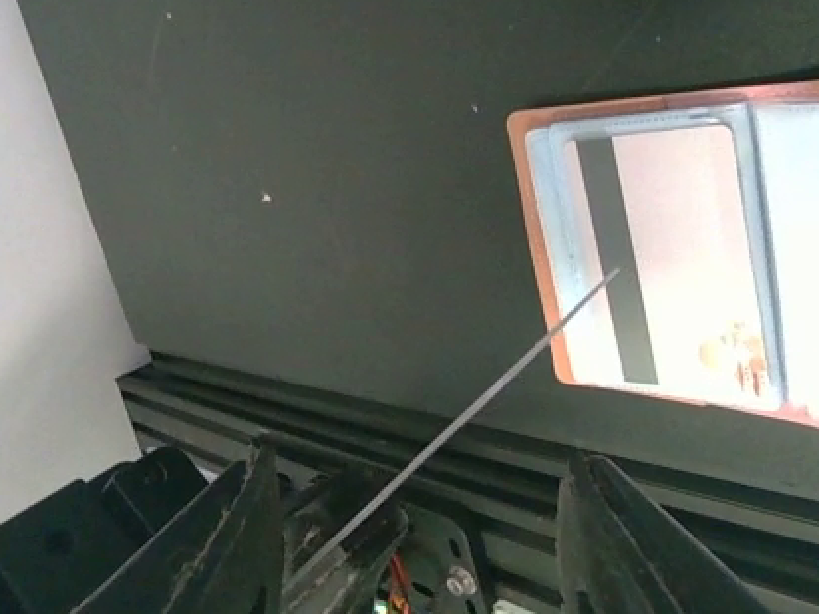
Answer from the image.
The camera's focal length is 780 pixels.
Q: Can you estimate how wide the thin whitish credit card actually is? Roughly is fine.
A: 4 centimeters
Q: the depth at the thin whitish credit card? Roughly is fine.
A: 23 centimeters
